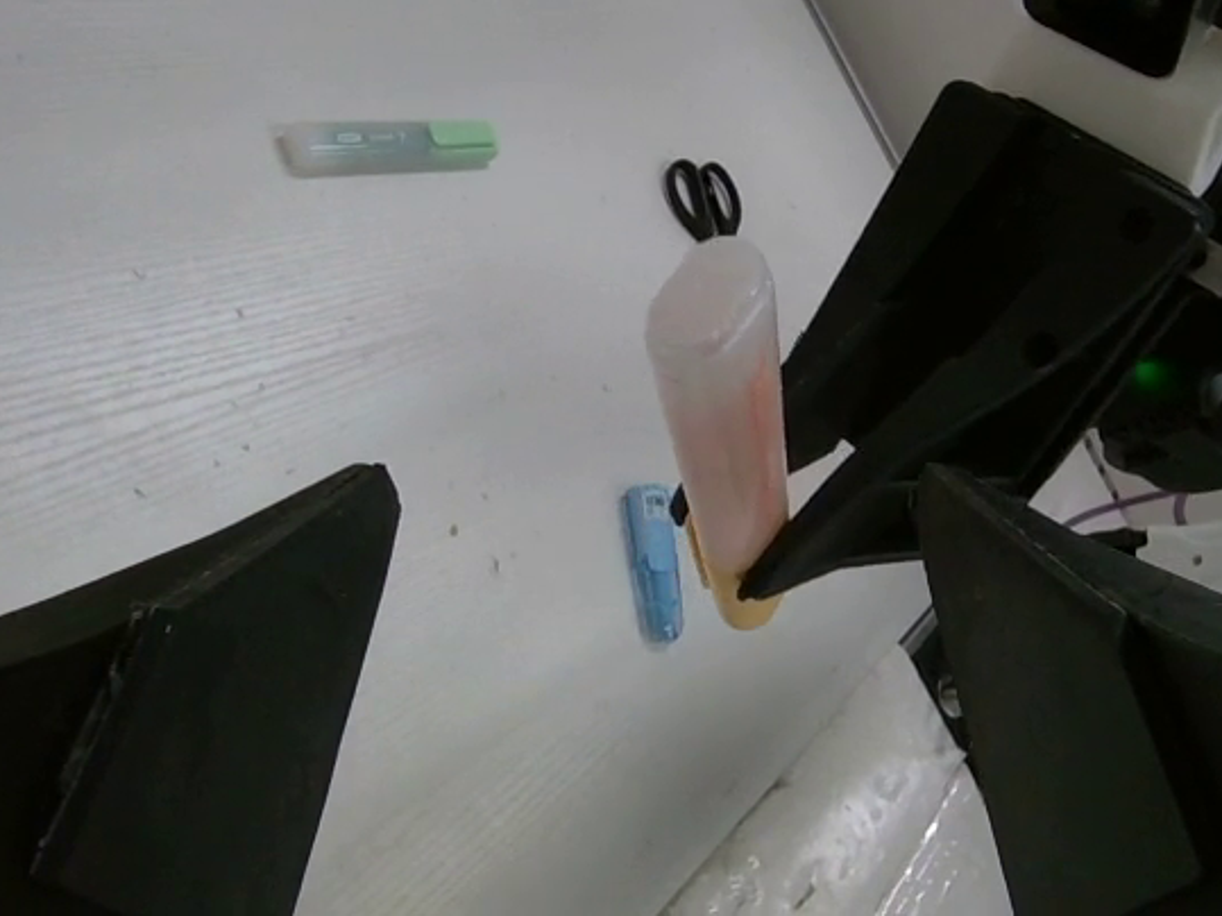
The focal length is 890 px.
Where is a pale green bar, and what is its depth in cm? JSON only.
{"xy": [388, 146], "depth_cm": 45.7}
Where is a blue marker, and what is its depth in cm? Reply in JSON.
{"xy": [654, 563], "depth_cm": 47.5}
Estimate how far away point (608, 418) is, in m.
0.504
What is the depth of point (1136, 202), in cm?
18.9
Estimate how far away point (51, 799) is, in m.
0.071
